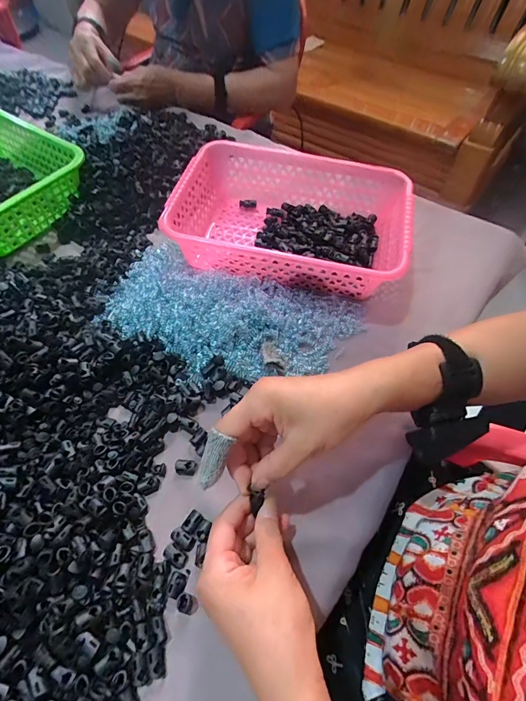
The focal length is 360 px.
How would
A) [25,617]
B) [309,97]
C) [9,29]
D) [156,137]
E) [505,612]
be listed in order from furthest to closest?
[9,29], [309,97], [156,137], [25,617], [505,612]

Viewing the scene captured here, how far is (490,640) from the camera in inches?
7.67

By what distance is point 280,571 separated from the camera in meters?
0.24

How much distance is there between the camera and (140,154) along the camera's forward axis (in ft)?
1.96

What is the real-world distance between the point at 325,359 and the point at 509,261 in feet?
1.20

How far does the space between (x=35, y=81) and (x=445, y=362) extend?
3.569 ft

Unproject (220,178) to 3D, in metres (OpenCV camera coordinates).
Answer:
(-0.068, -0.271, 0.581)

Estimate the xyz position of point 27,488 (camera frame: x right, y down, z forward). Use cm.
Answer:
(-22.1, 13.1, 31.9)

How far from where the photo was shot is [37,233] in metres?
0.56

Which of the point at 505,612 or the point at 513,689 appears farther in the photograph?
the point at 505,612

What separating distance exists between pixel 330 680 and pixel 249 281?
44.4cm

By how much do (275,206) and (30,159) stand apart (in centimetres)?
44.5

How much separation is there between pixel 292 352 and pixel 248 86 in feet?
2.46

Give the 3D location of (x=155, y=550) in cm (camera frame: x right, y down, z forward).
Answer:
(-9.9, 18.5, 31.5)

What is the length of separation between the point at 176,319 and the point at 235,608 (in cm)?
30.2

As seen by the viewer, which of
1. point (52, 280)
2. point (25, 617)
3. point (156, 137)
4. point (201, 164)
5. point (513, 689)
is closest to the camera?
point (513, 689)

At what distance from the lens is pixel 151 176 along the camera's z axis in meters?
0.58

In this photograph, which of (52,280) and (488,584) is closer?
(488,584)

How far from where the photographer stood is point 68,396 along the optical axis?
378mm

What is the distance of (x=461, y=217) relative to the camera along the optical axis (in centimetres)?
59.8

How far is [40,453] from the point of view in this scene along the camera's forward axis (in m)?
0.34

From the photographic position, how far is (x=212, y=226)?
0.56 metres

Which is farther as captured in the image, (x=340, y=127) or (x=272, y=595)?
(x=340, y=127)
